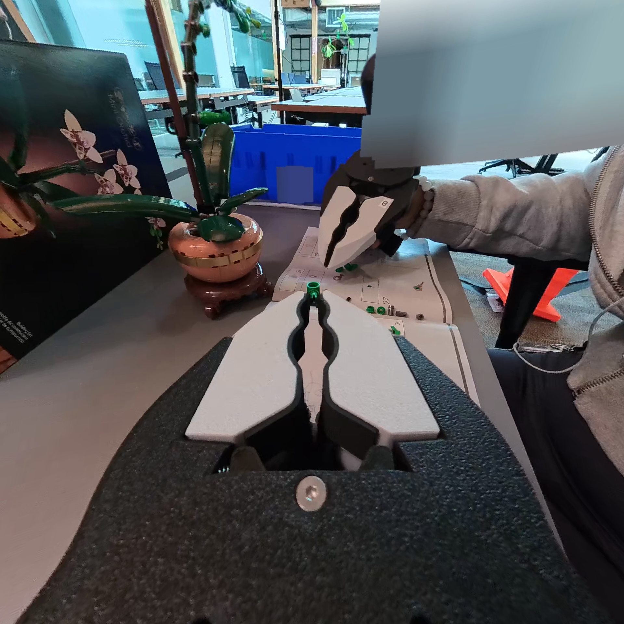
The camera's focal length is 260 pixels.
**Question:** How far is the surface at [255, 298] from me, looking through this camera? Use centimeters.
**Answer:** Roughly 27.3 cm

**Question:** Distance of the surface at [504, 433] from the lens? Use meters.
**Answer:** Roughly 0.168 m

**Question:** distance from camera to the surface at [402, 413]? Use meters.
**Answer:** Roughly 0.068 m

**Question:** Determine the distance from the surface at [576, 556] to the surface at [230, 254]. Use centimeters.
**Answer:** Roughly 37.4 cm

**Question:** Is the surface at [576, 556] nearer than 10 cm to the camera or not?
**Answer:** Nope

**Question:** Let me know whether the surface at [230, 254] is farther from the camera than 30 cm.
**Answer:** Nope

